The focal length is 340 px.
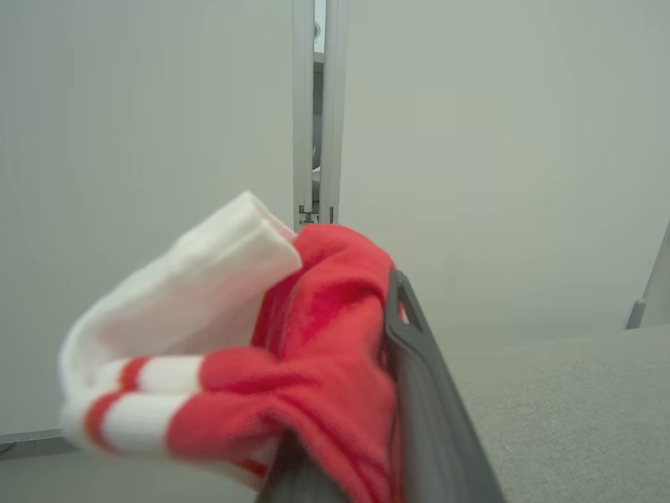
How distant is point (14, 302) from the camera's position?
1.858 ft

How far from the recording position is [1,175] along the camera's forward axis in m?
0.506

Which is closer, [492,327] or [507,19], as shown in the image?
[507,19]

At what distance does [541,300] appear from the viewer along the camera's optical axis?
2.548 feet

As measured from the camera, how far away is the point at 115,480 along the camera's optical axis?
61.8cm

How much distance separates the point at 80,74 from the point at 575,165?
87.3 cm

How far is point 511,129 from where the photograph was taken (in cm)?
61.6

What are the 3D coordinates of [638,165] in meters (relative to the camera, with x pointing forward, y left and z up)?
(0.687, -0.681, 0.195)

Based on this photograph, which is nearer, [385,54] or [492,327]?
[385,54]

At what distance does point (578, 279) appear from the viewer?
30.50 inches

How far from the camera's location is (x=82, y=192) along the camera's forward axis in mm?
535

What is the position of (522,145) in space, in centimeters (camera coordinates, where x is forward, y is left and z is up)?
(63.0, -36.6, 20.7)

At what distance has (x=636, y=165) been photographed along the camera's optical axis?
0.688 m

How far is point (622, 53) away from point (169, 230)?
900 mm

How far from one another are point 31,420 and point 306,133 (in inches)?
28.01

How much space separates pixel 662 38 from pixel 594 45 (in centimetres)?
17.4

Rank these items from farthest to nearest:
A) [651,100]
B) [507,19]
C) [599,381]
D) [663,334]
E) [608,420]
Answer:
1. [651,100]
2. [507,19]
3. [663,334]
4. [599,381]
5. [608,420]

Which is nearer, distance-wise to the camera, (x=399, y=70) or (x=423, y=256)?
(x=399, y=70)

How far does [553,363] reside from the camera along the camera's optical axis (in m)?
0.387

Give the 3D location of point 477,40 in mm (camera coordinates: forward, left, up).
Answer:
(547, -239, 358)

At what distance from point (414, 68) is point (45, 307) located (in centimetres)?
71.8

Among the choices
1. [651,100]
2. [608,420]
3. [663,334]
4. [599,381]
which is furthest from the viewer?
[651,100]

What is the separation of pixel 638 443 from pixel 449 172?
48.8cm
